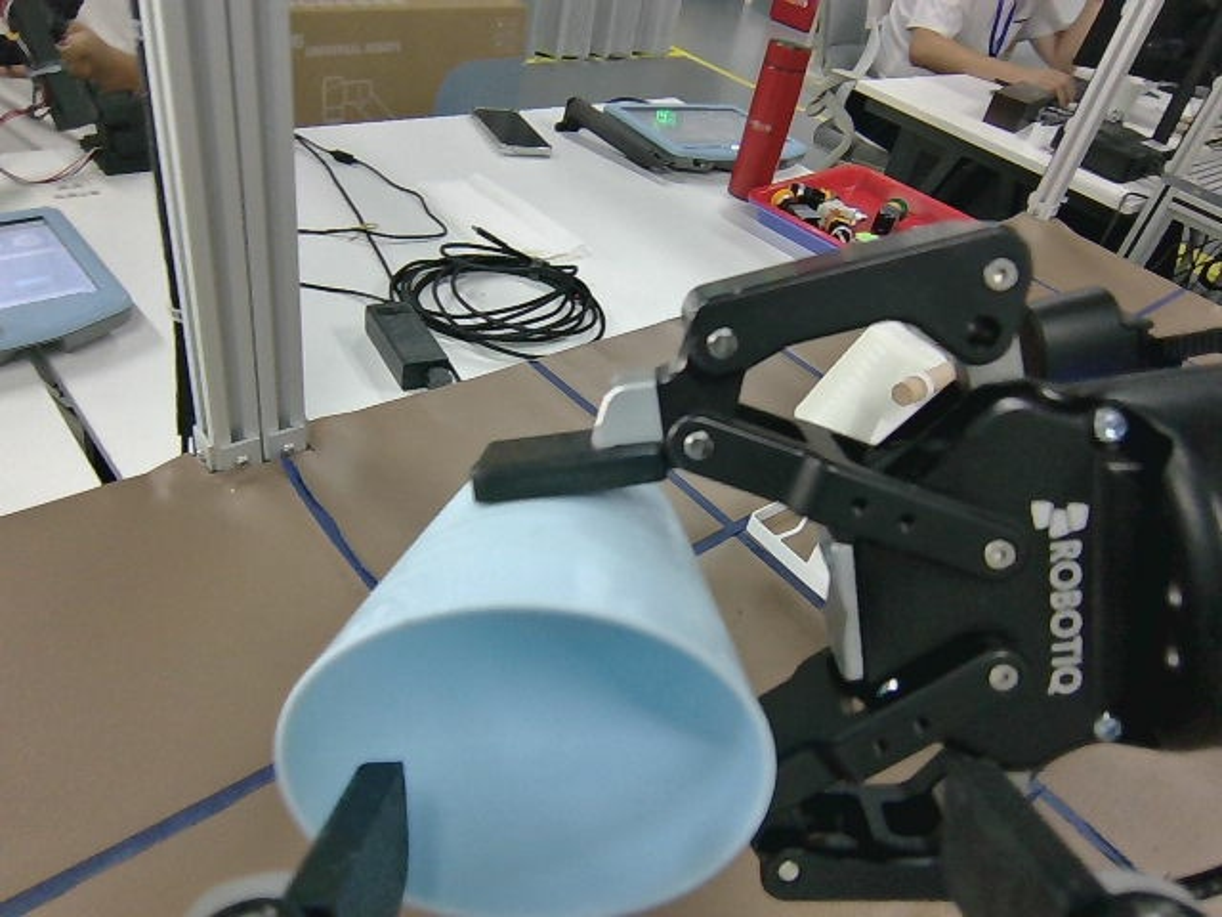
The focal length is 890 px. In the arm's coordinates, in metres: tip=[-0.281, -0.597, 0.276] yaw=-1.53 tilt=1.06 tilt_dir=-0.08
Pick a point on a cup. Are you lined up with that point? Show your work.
Cup: at (541, 660)
Going straight down, the gripper lands at: (684, 779)
Offset right in the picture ≈ -0.028 m
Offset up in the picture ≈ 0.019 m
Picture right, in the arm's axes = (cos(yaw), sin(yaw)) = (cos(-1.53), sin(-1.53)) = (0.041, -0.999)
Picture up, in the arm's axes = (-sin(yaw), cos(yaw)) = (0.999, 0.041)
Move = offset right × picture right + offset up × picture up = -0.028 × (0.041, -0.999) + 0.019 × (0.999, 0.041) = (0.018, 0.029) m
New position = tip + move = (-0.281, -0.597) + (0.018, 0.029) = (-0.263, -0.568) m
Distance to move = √(0.018² + 0.029²) = 0.034 m
Lined up (within 0.02 m)? 0.034 ≥ 0.02, so no
